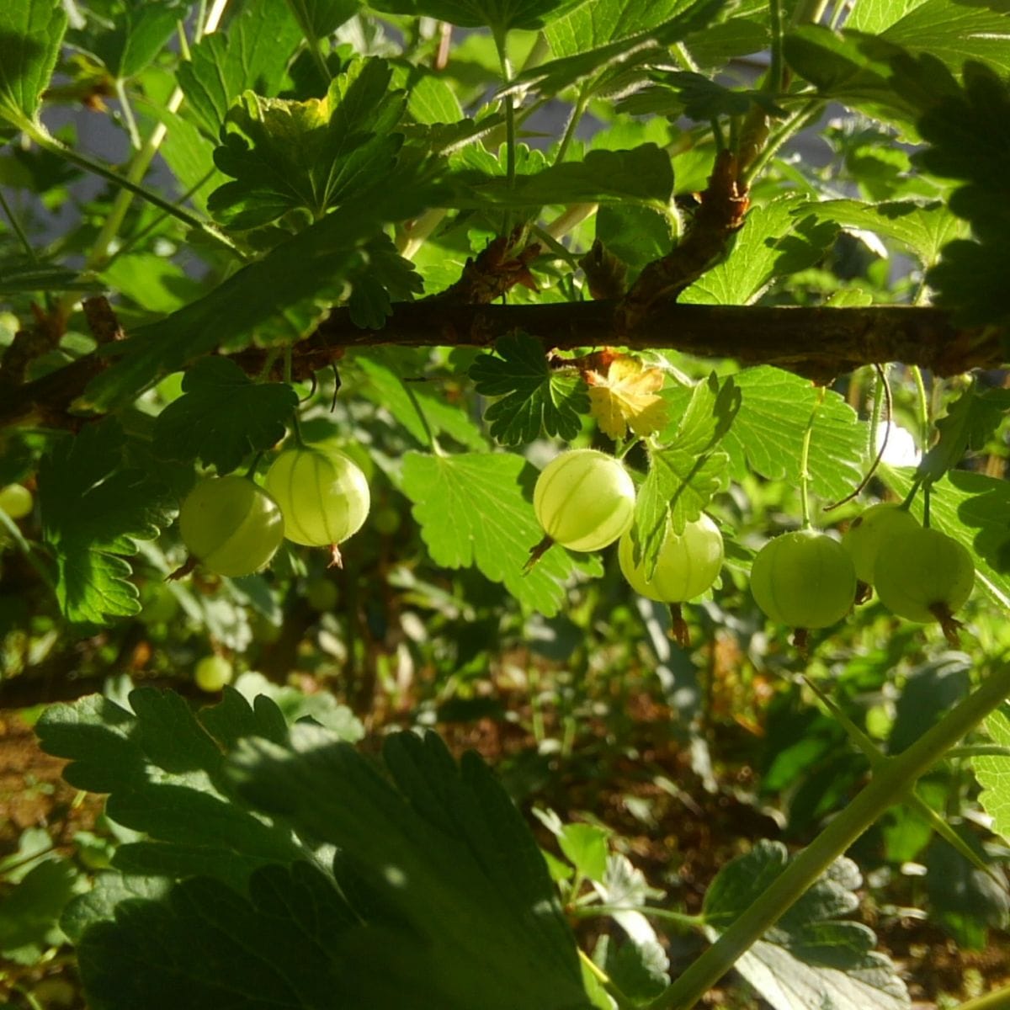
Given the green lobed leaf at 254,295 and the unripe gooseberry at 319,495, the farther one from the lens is the unripe gooseberry.
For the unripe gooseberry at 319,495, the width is 1.5 centimetres.
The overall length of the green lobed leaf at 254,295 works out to 4.9 centimetres.
